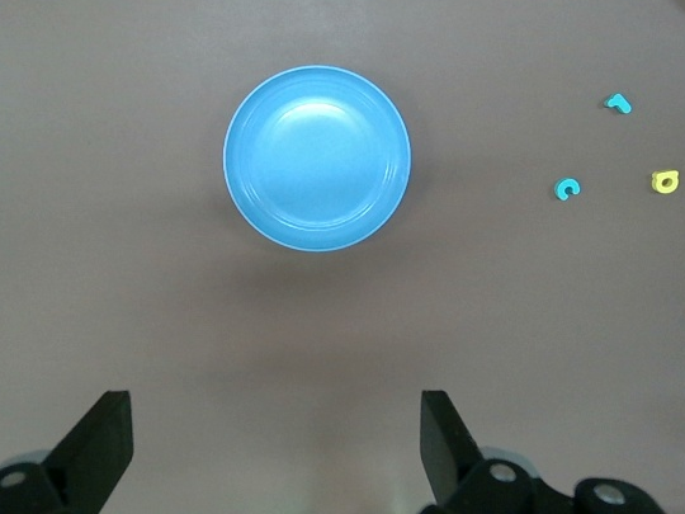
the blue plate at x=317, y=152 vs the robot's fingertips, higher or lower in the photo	higher
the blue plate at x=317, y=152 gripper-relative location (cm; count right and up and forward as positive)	2.0, 9.7, 38.1
